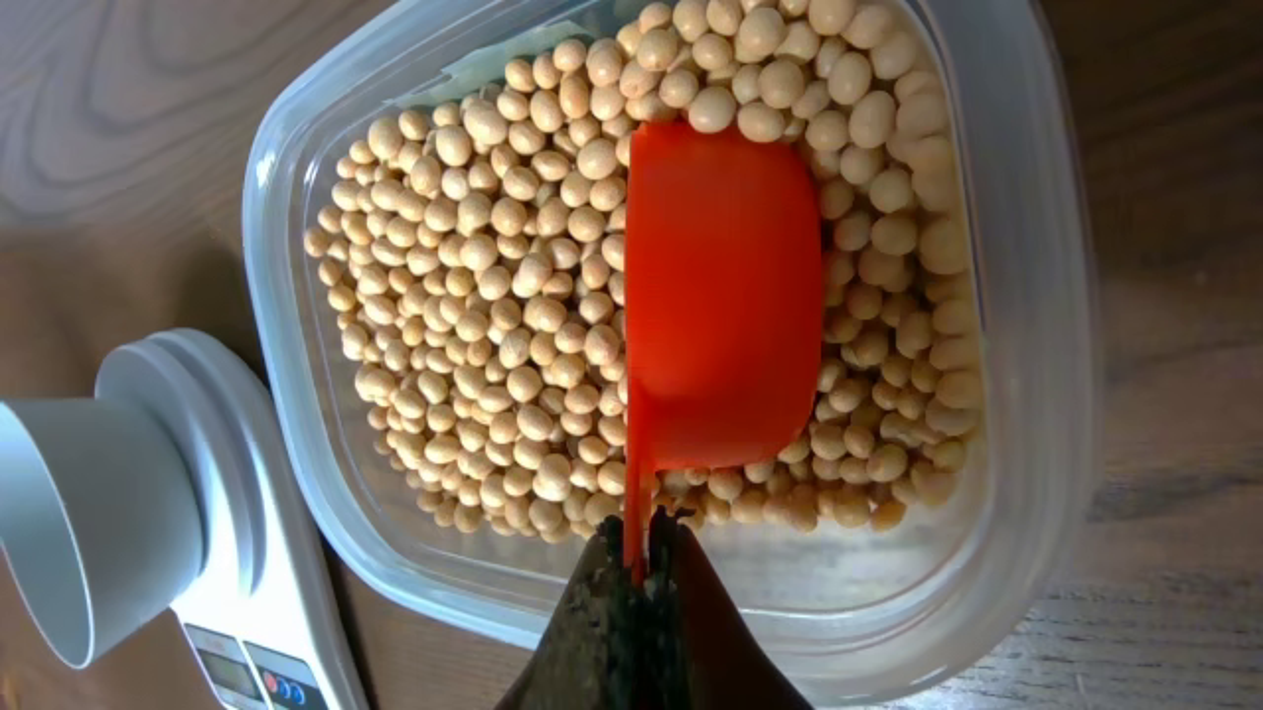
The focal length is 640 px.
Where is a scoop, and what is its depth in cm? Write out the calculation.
Location: (721, 257)
Edges: (625, 350), (817, 352)
Apparent size = sqrt((817 - 625)^2 + (352 - 350)^2) = 192 px
Real size ≈ 3.0 cm
Distance from the camera = focal length * real size / apparent size = 640 * 3.0 / 192 = 10.0 cm
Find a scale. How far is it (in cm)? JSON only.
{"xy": [257, 610], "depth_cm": 31.0}
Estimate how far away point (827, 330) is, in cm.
11.1
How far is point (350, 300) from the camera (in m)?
0.156
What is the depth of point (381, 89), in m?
0.128
